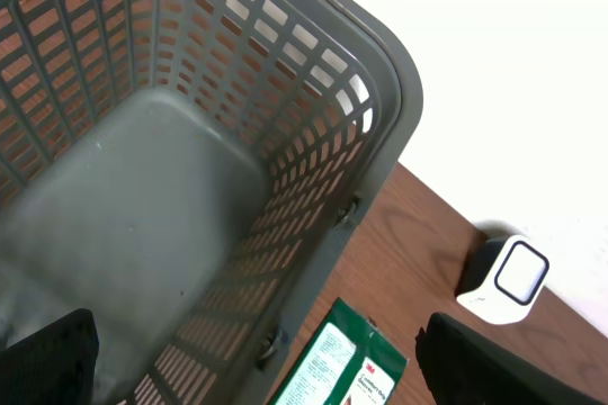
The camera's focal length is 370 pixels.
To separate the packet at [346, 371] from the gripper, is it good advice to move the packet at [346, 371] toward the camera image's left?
No.
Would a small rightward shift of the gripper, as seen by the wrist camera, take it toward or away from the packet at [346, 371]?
Toward.
